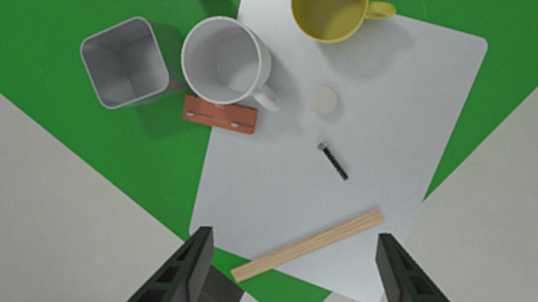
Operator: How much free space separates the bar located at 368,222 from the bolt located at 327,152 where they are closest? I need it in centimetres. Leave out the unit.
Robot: 4.9
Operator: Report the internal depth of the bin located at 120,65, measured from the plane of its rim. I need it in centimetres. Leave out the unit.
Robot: 6.3
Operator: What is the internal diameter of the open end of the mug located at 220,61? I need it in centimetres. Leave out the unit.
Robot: 8.0
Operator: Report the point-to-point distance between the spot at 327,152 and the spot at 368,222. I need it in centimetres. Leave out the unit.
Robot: 10.1
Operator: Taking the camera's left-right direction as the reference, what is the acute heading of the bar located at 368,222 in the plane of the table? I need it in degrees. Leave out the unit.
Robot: 30
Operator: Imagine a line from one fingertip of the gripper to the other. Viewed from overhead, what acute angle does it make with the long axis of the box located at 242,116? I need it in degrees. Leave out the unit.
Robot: 10
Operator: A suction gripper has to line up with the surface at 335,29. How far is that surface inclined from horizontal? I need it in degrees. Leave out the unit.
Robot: 0
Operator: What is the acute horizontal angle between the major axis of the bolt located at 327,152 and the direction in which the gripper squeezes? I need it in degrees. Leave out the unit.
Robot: 51
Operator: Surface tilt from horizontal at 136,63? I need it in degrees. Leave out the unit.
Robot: 0
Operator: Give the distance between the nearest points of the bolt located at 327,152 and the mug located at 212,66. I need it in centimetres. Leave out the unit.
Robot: 6.4
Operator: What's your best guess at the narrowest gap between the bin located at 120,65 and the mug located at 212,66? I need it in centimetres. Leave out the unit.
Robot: 2.1
